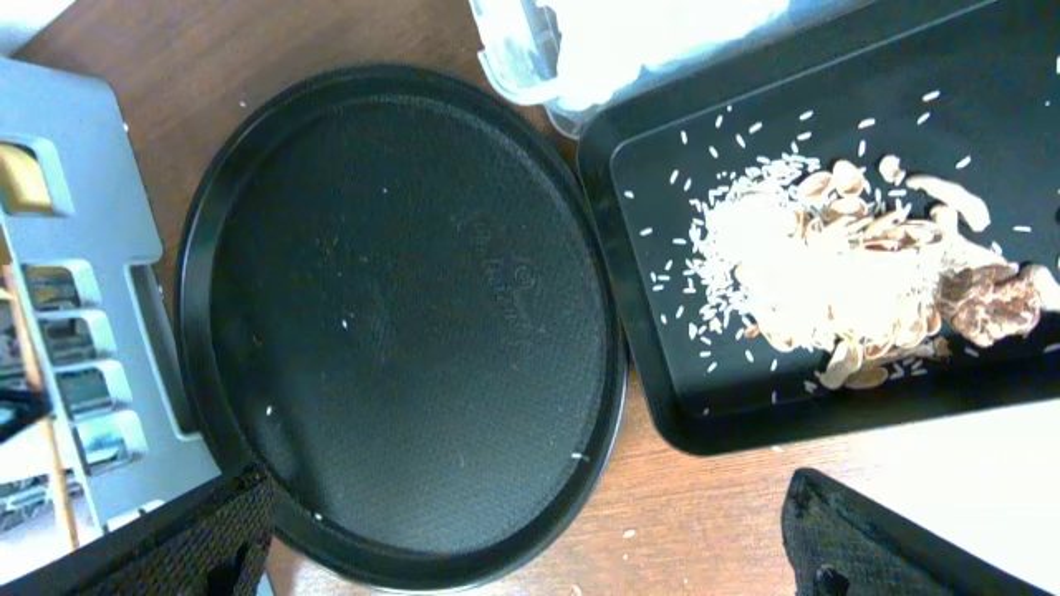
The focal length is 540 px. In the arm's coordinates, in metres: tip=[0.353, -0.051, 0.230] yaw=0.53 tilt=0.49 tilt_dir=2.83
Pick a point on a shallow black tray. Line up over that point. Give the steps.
Shallow black tray: at (663, 381)
Going straight down, the gripper lands at: (662, 330)
Gap right in the picture ~ 0.002 m
Gap up in the picture ~ -0.029 m
Picture right, in the arm's axes = (cos(yaw), sin(yaw)) = (cos(0.53), sin(0.53)) = (0.863, 0.506)
Picture up, in the arm's axes = (-sin(yaw), cos(yaw)) = (-0.506, 0.863)
Move = gap right * picture right + gap up * picture up = 0.002 * (0.863, 0.506) + (-0.029) * (-0.506, 0.863) = (0.016, -0.024) m
Target = tip + move = (0.353, -0.051) + (0.016, -0.024) = (0.369, -0.075) m
Distance to move = sqrt(0.016**2 + (-0.024)**2) = 0.029 m
Lined up to begin with (within 0.02 m)? 0.029 >= 0.02, so no
